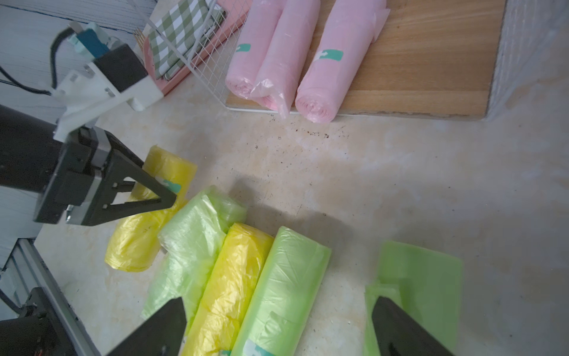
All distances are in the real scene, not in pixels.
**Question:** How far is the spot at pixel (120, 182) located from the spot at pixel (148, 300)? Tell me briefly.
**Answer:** They're about 10.7 cm apart.

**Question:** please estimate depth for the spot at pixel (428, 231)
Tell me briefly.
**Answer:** The camera is 16.4 cm from the spot at pixel (428, 231).

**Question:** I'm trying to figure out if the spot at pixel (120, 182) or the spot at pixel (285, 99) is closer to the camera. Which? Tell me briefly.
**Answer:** Going with the spot at pixel (120, 182).

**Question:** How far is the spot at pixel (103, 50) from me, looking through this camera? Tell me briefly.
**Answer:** Approximately 15.7 cm.

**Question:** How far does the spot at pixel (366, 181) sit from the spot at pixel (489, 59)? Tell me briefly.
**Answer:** Just about 13.5 cm.

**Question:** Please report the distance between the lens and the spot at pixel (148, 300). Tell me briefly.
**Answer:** The depth is 19.2 cm.

